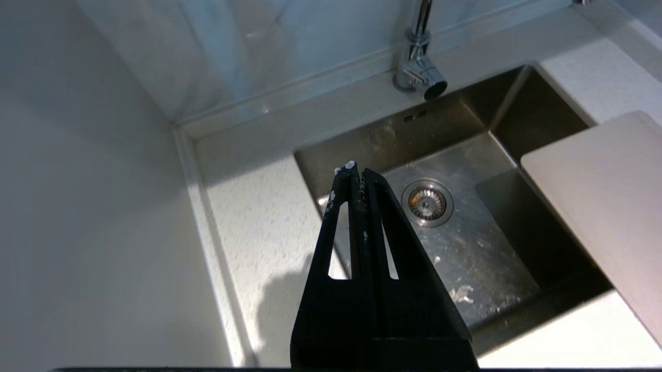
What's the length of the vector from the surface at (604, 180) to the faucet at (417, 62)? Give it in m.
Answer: Approximately 0.334m.
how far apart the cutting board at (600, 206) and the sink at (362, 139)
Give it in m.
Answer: About 0.366m.
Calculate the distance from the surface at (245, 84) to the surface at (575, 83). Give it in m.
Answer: Around 0.581m.
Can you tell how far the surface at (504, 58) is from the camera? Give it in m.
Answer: That's 0.643m.
